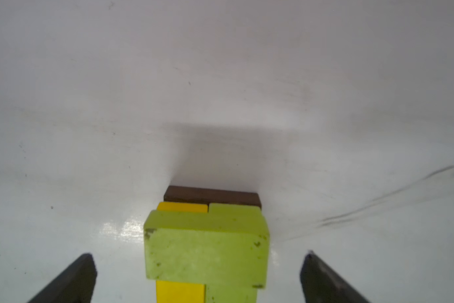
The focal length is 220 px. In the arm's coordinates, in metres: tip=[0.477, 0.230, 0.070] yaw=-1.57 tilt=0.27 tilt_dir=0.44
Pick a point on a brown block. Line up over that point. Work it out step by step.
Brown block: at (176, 194)
Going straight down, the gripper lands at: (197, 244)
Gap right in the image: about -0.016 m
Gap up in the image: about 0.008 m
Image right, in the arm's axes = (cos(yaw), sin(yaw)) = (cos(-1.57), sin(-1.57)) = (0.001, -1.000)
Image up, in the arm's axes = (-sin(yaw), cos(yaw)) = (1.000, 0.001)
Move = gap right * image right + gap up * image up = -0.016 * (0.001, -1.000) + 0.008 * (1.000, 0.001) = (0.008, 0.016) m
New position = tip + move = (0.477, 0.230) + (0.008, 0.016) = (0.485, 0.246) m
Length of the move = sqrt(0.008^2 + 0.016^2) = 0.018 m
Lined up before the move (within 0.02 m)? 0.018 < 0.02, so yes
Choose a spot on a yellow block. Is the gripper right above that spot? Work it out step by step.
Yellow block: at (176, 295)
Going straight down, the gripper lands at: (197, 244)
Gap right in the image: about -0.014 m
Gap up in the image: about -0.046 m
Image right, in the arm's axes = (cos(yaw), sin(yaw)) = (cos(-1.57), sin(-1.57)) = (0.001, -1.000)
Image up, in the arm's axes = (-sin(yaw), cos(yaw)) = (1.000, 0.001)
Move = gap right * image right + gap up * image up = -0.014 * (0.001, -1.000) + (-0.046) * (1.000, 0.001) = (-0.046, 0.014) m
New position = tip + move = (0.477, 0.230) + (-0.046, 0.014) = (0.431, 0.244) m
Length of the move = sqrt((-0.046)^2 + 0.014^2) = 0.048 m
Lined up (within 0.02 m)? 0.048 >= 0.02, so no
